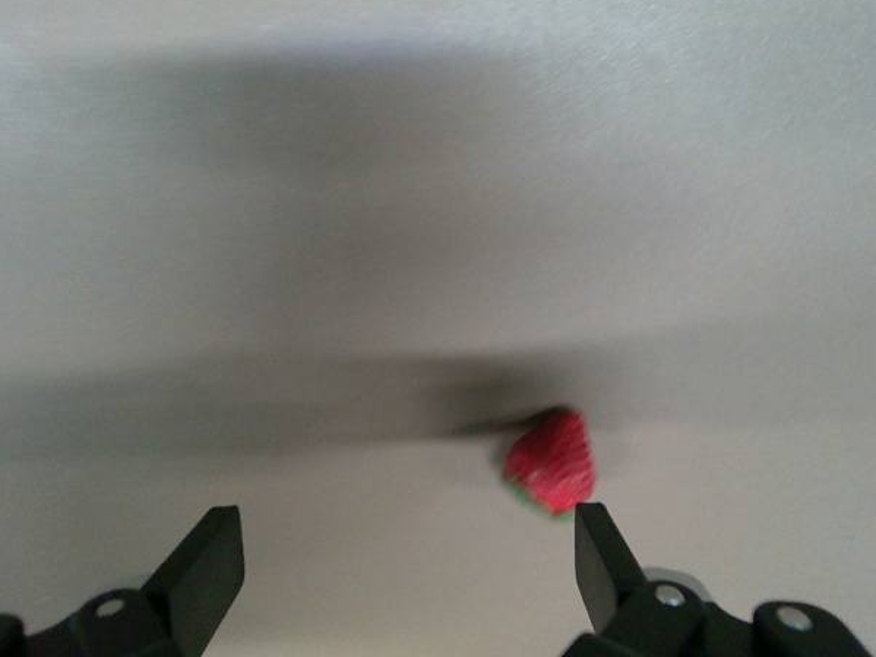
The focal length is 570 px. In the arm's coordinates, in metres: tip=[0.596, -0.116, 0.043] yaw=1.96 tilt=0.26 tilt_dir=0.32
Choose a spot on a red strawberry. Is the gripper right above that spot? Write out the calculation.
Red strawberry: pixel (549, 463)
Where the gripper would land: (418, 421)
Gap right in the image ≈ 0.046 m
Gap up in the image ≈ -0.005 m
Image right, in the arm's axes = (cos(yaw), sin(yaw)) = (cos(1.96), sin(1.96)) = (-0.379, 0.925)
Image up, in the arm's axes = (-sin(yaw), cos(yaw)) = (-0.925, -0.379)
Move = gap right × image right + gap up × image up = 0.046 × (-0.379, 0.925) + (-0.005) × (-0.925, -0.379) = (-0.013, 0.044) m
New position = tip + move = (0.596, -0.116) + (-0.013, 0.044) = (0.583, -0.072) m
Length of the move = √((-0.013)² + 0.044²) = 0.046 m
Lined up (within 0.02 m)? 0.046 ≥ 0.02, so no
